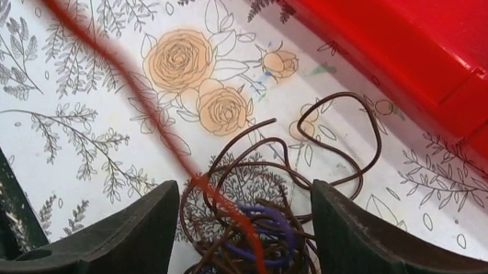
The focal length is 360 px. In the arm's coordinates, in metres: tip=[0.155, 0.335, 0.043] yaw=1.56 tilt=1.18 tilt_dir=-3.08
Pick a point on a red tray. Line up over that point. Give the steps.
Red tray: at (429, 1)
Spot straight below the gripper: (255, 200)
Gap right in the picture: about 0.093 m
Gap up in the picture: about 0.100 m
Picture right, in the arm's axes = (cos(yaw), sin(yaw)) = (cos(1.56), sin(1.56)) = (0.011, 1.000)
Picture up, in the arm's axes = (-sin(yaw), cos(yaw)) = (-1.000, 0.011)
Move = gap right * picture right + gap up * picture up = 0.093 * (0.011, 1.000) + 0.100 * (-1.000, 0.011) = (-0.099, 0.094) m
New position = tip + move = (0.155, 0.335) + (-0.099, 0.094) = (0.056, 0.429) m
Distance to move = sqrt((-0.099)^2 + 0.094^2) = 0.137 m
Lined up to begin with (within 0.02 m)? 0.137 >= 0.02, so no
